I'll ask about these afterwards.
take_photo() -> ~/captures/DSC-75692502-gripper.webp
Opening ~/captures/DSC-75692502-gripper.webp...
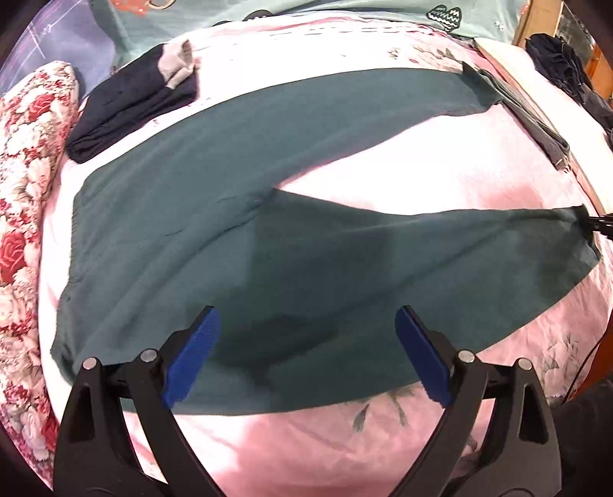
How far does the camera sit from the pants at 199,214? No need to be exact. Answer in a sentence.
The pants at 199,214 appear at a camera distance of 7 inches.

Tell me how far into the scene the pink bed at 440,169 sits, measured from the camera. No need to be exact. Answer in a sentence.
The distance between the camera and the pink bed at 440,169 comes out to 8 inches.

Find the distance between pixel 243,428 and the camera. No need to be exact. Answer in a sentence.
The depth of pixel 243,428 is 5 inches.

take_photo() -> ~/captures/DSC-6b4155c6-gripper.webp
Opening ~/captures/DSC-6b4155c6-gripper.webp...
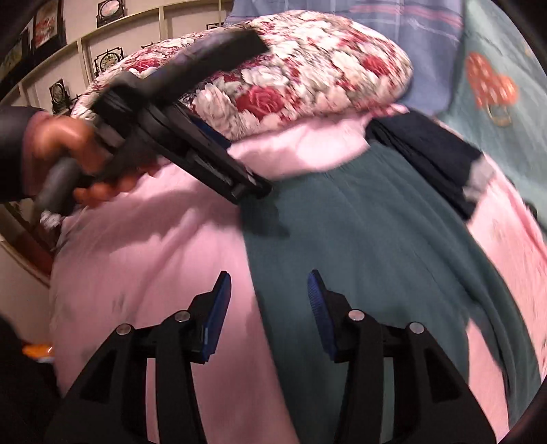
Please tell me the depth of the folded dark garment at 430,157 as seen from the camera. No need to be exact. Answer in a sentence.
The folded dark garment at 430,157 has a depth from the camera of 8 inches.

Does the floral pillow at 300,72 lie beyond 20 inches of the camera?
no

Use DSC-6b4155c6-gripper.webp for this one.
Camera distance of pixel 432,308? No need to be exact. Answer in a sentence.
Measured from the camera, pixel 432,308 is 5 inches away.

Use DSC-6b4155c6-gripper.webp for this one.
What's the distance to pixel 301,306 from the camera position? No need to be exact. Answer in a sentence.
By my estimate, pixel 301,306 is 5 inches from the camera.

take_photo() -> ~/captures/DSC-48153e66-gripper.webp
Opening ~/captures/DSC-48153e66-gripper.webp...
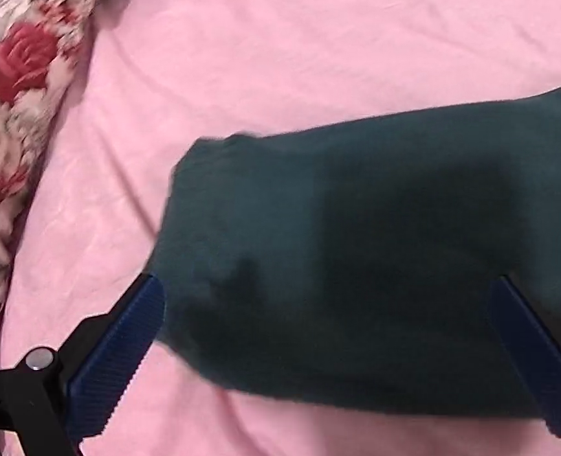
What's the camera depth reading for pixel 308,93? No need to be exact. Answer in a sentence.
In this image, the depth of pixel 308,93 is roughly 9 inches.

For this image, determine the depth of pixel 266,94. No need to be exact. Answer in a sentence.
Relative to the camera, pixel 266,94 sits at a depth of 10 inches.

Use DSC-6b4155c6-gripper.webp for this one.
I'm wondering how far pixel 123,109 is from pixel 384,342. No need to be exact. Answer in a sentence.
The vector from pixel 384,342 to pixel 123,109 has a length of 6 inches.

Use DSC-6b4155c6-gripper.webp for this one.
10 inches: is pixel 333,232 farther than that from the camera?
no

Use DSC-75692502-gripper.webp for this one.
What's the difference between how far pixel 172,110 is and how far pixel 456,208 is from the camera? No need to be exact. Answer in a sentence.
Relative to the camera, pixel 172,110 is deeper than pixel 456,208 by 2 inches.

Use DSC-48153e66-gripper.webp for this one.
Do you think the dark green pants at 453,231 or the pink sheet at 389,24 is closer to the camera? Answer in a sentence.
Of the dark green pants at 453,231 and the pink sheet at 389,24, the camera is closer to the dark green pants.

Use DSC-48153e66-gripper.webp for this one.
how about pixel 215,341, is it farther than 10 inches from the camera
no

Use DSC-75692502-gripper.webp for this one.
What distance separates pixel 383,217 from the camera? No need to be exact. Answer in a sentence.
Along the camera's viewing axis, pixel 383,217 is 7 inches out.

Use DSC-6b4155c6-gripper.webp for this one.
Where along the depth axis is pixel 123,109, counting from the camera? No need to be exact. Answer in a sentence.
Seen from the camera, pixel 123,109 lies at a depth of 3 inches.

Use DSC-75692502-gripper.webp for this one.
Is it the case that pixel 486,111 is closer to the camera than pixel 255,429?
no

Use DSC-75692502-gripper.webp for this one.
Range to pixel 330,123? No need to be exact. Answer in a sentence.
Pixel 330,123 sits 9 inches from the camera.

